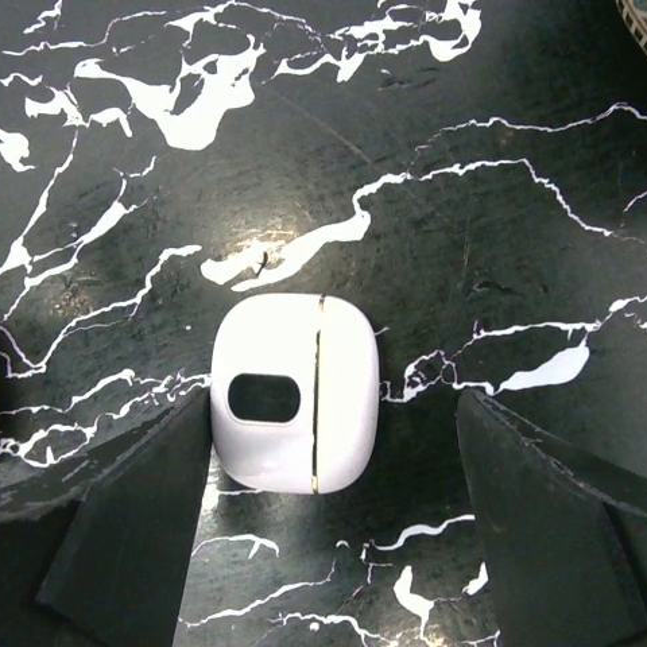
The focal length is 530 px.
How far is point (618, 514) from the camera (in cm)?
6.2
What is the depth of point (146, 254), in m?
0.161
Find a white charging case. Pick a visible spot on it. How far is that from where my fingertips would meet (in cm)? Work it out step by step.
Where the fingertips would meet: pixel (330, 398), depth ≈ 14.9 cm
White charging case: pixel (294, 356), depth ≈ 13.4 cm
Forward = object depth − fingertip depth = 13.4 − 14.9 = -1.5 cm
Right of the fingertips ≈ -0.9 cm
Down from the fingertips ≈ -1.2 cm
Total distance = √(forward² + right² + down²) = √((-1.5)² + (-0.9)² + (-1.2)²) = 2.1 cm
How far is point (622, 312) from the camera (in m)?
0.149
